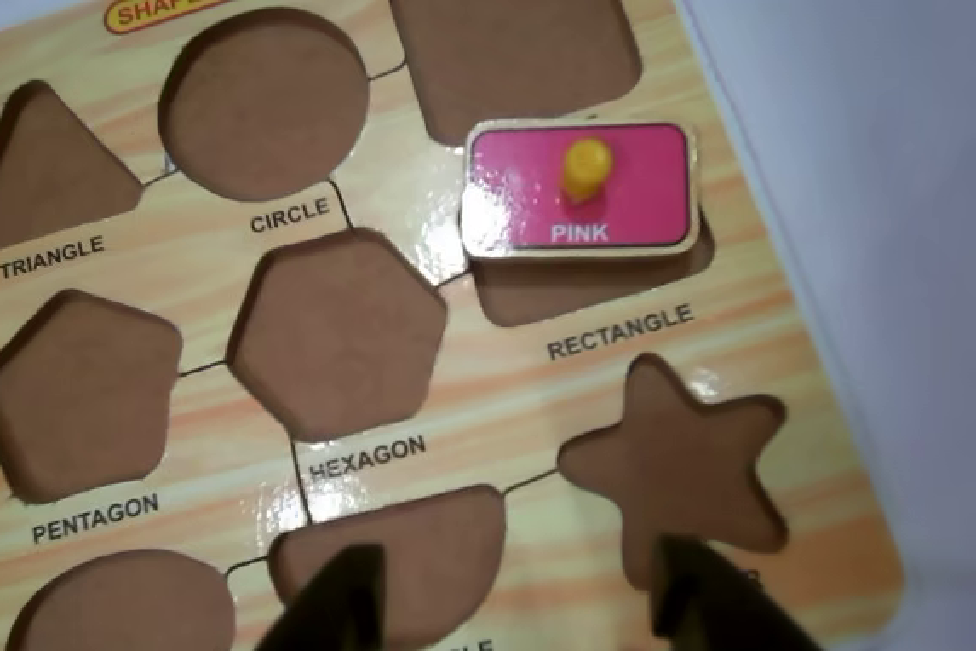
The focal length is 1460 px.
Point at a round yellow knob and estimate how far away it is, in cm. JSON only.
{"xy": [583, 190], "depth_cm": 43.2}
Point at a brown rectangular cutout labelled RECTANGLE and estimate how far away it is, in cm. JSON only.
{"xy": [593, 292], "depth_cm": 43.8}
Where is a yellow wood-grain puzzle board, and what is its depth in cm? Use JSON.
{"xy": [210, 328], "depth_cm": 45.8}
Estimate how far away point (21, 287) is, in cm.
47.8
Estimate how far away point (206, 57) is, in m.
0.49
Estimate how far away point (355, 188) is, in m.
0.47
